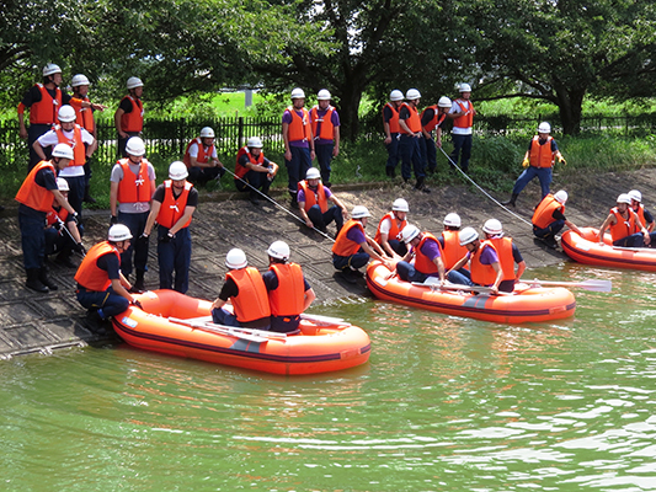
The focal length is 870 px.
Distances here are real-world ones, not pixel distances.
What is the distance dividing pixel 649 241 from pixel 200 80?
9.36m

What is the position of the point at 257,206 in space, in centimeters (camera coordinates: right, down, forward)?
(-122, -69, 1512)

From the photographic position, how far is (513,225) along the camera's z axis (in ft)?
56.1

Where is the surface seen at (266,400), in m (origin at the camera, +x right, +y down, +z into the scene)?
(-0.61, 1.52, 8.58)

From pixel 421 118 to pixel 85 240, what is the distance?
8.09m

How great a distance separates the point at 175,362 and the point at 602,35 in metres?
15.8

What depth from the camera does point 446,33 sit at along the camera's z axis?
18.2m

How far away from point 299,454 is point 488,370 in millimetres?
3042

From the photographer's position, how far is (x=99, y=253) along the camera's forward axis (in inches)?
393

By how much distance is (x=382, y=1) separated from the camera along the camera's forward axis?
18.4 meters

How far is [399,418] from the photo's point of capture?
7957 millimetres

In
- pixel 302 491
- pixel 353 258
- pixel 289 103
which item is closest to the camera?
pixel 302 491

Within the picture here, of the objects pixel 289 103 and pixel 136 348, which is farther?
pixel 289 103

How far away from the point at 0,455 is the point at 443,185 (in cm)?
1255

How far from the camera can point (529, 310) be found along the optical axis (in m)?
11.5

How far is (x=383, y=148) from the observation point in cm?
1968

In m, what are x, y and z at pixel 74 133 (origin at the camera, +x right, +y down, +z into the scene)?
(-3.33, -1.48, 11.48)

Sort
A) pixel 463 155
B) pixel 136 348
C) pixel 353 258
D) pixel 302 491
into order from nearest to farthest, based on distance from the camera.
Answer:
pixel 302 491 < pixel 136 348 < pixel 353 258 < pixel 463 155

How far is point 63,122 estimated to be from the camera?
36.8 ft

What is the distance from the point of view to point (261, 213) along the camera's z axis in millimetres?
14917

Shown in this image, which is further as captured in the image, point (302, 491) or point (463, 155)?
point (463, 155)

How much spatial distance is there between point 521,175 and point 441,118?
2.12 m

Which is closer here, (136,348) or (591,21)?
(136,348)
